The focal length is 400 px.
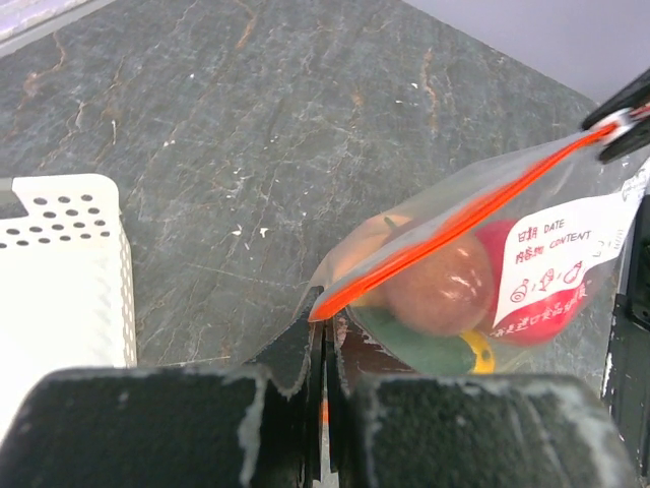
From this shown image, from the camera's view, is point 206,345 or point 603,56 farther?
point 603,56

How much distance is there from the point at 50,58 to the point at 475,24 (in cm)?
60.3

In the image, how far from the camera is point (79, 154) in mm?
383

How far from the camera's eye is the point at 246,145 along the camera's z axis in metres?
0.429

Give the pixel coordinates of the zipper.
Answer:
(447, 228)

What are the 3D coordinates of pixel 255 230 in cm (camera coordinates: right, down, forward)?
(-7.2, -1.2, 37.9)

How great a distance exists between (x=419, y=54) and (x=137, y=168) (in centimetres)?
42.4

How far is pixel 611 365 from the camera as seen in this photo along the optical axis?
0.382m

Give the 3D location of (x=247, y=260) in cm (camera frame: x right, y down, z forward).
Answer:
(-7.7, 1.6, 36.2)

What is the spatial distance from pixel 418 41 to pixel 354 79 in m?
0.155

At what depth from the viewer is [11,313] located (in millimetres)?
298

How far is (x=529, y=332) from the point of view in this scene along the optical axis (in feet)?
0.720

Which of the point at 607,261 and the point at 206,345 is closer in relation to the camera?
the point at 607,261

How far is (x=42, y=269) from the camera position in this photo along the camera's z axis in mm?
318

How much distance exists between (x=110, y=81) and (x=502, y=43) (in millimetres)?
580

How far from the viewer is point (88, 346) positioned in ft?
0.978

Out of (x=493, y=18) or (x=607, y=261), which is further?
(x=493, y=18)

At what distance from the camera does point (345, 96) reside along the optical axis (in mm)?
501
